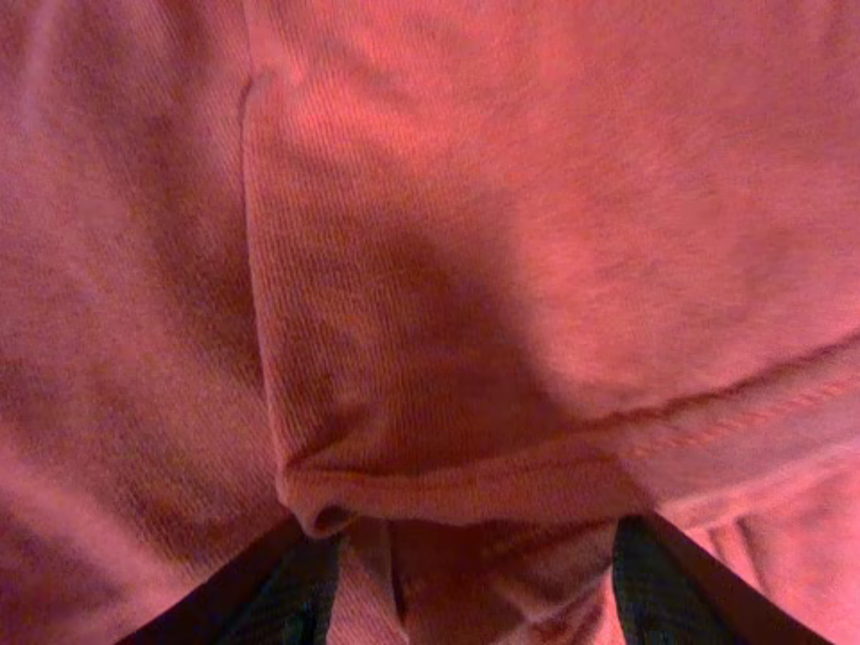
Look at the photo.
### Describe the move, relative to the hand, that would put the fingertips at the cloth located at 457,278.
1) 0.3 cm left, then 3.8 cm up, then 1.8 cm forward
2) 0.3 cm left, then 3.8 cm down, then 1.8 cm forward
1) 0.3 cm left, then 3.8 cm up, then 1.8 cm forward

